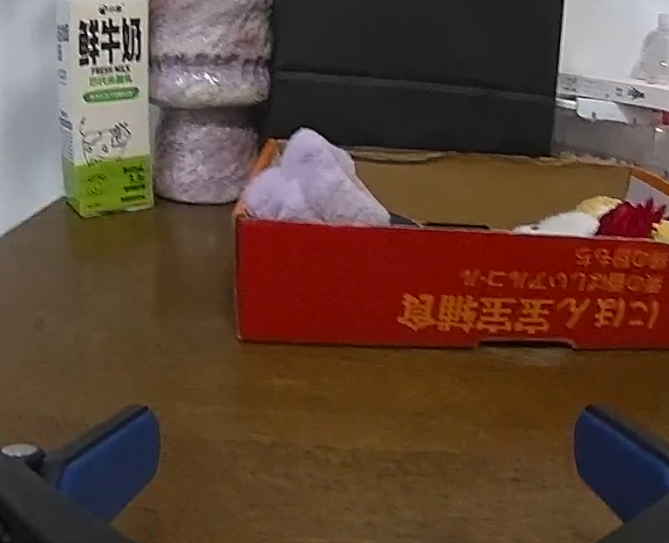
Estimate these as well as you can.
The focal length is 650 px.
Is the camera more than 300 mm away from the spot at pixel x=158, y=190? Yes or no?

Yes.

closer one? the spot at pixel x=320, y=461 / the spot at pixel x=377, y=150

spot at pixel x=320, y=461

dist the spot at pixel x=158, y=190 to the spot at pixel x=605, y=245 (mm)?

428

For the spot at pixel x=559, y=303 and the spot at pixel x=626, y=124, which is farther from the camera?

spot at pixel x=626, y=124

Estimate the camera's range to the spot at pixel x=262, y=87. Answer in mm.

567

